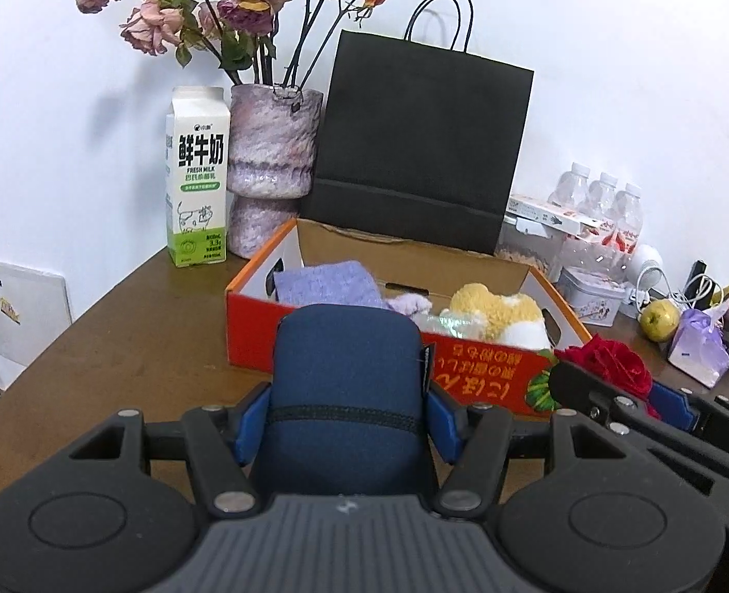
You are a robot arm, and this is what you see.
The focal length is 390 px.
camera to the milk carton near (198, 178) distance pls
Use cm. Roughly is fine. 43 cm
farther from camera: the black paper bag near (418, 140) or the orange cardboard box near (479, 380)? the black paper bag
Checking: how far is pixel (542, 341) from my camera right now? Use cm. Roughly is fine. 34 cm
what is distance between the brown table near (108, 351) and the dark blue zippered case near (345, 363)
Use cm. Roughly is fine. 28 cm
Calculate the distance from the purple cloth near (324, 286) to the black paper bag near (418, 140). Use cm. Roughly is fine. 22 cm
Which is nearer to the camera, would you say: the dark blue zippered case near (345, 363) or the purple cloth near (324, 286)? the dark blue zippered case
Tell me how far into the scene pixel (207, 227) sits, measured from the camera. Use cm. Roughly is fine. 47 cm
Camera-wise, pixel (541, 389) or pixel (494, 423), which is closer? pixel (494, 423)
